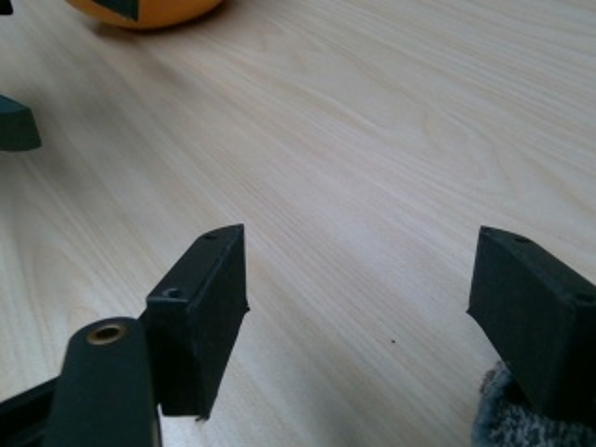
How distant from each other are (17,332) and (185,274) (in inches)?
4.91

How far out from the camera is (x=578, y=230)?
5.96 inches

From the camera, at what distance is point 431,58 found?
0.236m

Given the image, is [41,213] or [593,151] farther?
[41,213]

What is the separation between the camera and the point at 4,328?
16.1 centimetres

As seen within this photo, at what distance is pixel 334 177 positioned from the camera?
0.611 feet

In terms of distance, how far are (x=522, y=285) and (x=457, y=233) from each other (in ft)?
0.275

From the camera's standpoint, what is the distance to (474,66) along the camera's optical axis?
22.6 centimetres

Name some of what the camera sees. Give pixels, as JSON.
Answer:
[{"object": "orange plush toy", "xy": [149, 8]}]

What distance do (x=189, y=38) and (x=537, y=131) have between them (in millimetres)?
234

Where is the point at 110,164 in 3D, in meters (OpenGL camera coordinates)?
(-0.096, 0.030, -0.214)

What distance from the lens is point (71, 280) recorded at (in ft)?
0.561

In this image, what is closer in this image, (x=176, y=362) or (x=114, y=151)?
(x=176, y=362)

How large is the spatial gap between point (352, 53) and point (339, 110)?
0.058 meters

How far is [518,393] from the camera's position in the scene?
8.0 centimetres

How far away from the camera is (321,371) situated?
5.25 inches

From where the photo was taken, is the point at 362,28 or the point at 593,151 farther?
the point at 362,28

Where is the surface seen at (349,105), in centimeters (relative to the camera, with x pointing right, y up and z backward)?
(2.8, 6.4, -21.9)
